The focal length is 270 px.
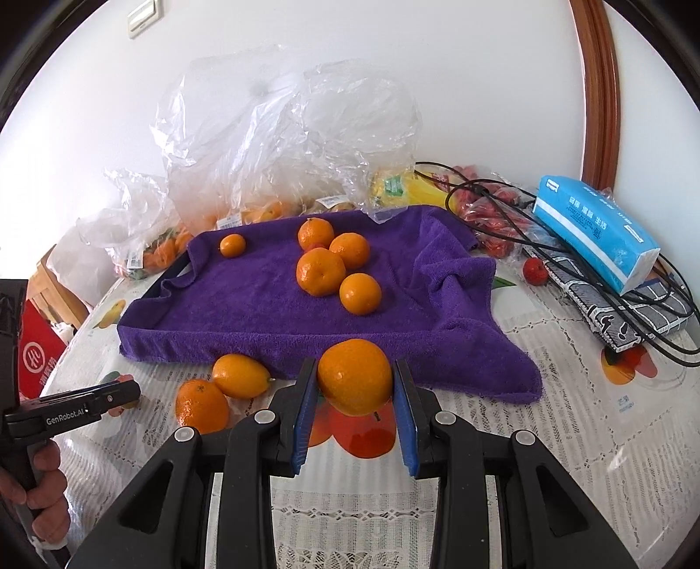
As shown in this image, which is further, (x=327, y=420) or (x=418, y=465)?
(x=327, y=420)

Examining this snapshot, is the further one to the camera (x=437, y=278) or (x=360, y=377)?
(x=437, y=278)

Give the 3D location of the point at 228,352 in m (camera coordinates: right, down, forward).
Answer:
(-0.092, 0.039, 0.178)

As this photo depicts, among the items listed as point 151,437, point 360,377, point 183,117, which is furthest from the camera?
point 183,117

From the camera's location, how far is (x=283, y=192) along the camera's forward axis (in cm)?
32.6

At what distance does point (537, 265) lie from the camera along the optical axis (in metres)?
0.215

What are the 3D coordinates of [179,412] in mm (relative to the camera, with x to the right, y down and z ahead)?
(-112, 73, 134)

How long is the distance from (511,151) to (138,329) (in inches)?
22.86

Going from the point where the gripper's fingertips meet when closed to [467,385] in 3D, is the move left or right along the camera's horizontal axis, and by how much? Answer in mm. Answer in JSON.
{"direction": "right", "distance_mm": 70}

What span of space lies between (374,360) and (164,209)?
1.060ft

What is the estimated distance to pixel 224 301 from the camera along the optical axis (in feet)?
0.870

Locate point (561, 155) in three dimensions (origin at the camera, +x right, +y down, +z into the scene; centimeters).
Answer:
(39.0, -27.0, 34.0)

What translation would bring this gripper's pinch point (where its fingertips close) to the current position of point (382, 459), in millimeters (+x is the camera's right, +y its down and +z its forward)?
(15, 54, 3)

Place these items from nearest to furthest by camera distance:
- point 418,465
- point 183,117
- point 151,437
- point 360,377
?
point 418,465
point 360,377
point 151,437
point 183,117

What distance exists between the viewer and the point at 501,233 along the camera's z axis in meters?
0.253

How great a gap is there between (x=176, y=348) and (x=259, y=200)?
22.6cm

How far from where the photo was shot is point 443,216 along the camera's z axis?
0.877ft

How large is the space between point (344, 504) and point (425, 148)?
1.503ft

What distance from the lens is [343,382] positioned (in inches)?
3.93

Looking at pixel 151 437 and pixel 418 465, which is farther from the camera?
pixel 151 437

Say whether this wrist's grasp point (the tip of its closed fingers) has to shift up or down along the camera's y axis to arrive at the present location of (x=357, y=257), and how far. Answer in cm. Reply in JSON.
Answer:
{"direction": "up", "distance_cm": 7.7}

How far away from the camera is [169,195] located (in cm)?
25.2

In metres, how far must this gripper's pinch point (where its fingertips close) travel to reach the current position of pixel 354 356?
0.028

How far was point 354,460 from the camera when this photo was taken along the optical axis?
13.5 cm

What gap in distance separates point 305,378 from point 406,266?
7.48 inches

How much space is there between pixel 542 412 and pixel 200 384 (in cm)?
22.1

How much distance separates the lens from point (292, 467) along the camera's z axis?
0.207 ft
